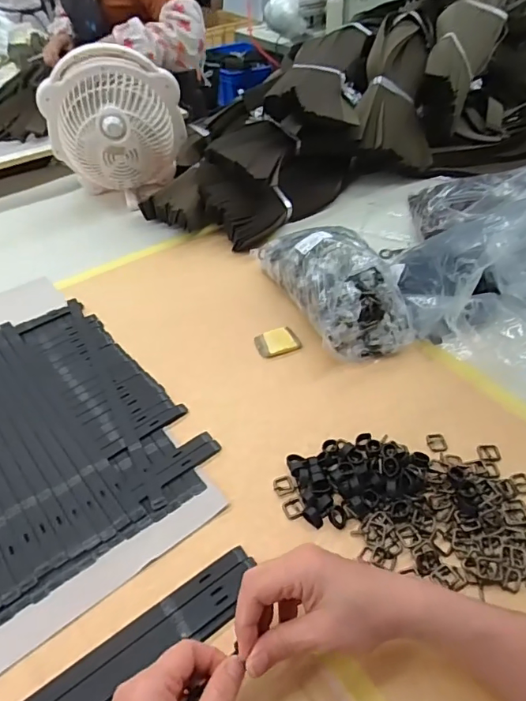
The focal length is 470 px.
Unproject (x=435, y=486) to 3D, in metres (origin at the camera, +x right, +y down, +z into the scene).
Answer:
(0.181, 0.143, 0.496)

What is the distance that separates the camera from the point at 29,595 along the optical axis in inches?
17.18

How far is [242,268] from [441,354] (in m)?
0.354

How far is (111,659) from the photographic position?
400 mm

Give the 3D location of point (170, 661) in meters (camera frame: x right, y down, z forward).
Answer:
(-0.062, 0.211, 0.320)

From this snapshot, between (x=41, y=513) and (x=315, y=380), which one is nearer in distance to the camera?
(x=41, y=513)

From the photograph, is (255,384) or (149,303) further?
(149,303)

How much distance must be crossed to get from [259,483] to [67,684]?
239 mm

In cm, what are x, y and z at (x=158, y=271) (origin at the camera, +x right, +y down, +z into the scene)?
(-18.1, -13.7, 81.9)

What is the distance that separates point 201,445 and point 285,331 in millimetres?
217

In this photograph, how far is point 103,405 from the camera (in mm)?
595

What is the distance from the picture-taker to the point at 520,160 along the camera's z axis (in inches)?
36.66

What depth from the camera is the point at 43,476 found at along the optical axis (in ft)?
1.702

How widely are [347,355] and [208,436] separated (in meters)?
0.215

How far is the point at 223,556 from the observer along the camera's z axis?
45.3 centimetres

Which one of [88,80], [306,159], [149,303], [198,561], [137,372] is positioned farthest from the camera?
[306,159]

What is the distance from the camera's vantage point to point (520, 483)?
1.633ft

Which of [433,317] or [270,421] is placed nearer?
[270,421]

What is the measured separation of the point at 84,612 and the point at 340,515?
255 mm

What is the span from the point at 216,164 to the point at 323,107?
0.753 feet

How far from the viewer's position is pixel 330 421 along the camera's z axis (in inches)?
22.50

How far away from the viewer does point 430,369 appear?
0.621 meters

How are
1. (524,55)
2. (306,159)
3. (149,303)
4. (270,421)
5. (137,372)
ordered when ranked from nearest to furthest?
(270,421) < (137,372) < (149,303) < (306,159) < (524,55)
